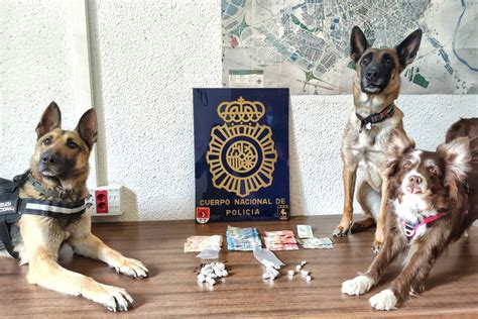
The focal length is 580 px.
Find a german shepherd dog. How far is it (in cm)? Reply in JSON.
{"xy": [371, 127], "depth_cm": 210.6}
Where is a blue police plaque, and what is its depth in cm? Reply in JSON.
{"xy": [241, 154], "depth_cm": 232.5}
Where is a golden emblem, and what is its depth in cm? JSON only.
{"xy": [241, 148], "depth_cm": 232.2}
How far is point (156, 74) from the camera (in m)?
2.250
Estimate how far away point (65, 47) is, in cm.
218.9
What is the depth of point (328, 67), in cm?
231.3
